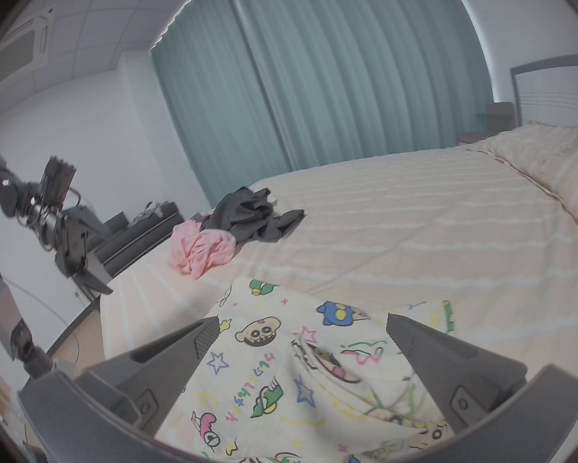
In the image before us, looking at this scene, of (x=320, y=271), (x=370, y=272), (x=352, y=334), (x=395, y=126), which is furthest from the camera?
(x=395, y=126)

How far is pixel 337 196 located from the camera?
0.582 metres

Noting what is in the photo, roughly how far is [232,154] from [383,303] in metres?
2.062

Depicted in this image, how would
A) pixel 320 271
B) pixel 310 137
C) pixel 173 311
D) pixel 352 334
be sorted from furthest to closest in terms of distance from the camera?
1. pixel 310 137
2. pixel 173 311
3. pixel 320 271
4. pixel 352 334

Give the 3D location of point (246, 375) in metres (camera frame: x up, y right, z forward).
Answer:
(-0.136, -0.042, 0.140)

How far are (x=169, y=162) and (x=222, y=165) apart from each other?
0.800m

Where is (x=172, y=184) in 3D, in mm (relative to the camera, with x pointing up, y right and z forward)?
(627, -1569, 2111)

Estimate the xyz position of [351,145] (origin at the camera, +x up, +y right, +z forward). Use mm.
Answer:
(685, 490, 1282)

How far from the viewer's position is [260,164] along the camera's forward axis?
1.778m

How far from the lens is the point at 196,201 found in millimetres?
2368

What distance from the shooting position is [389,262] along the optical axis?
249 mm

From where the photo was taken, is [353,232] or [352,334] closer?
[352,334]

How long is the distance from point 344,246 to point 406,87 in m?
1.349

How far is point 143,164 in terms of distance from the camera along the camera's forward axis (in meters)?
1.836

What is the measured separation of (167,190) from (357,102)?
238.1cm

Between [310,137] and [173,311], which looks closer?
[173,311]

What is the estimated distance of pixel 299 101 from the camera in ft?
4.153

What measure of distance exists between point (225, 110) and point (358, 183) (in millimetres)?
1721

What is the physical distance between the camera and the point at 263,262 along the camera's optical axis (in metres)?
0.376

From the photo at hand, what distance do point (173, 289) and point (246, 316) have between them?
32.8cm

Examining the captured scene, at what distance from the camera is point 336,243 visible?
1.134ft

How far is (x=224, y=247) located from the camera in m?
0.458

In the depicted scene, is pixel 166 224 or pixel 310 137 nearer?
pixel 310 137
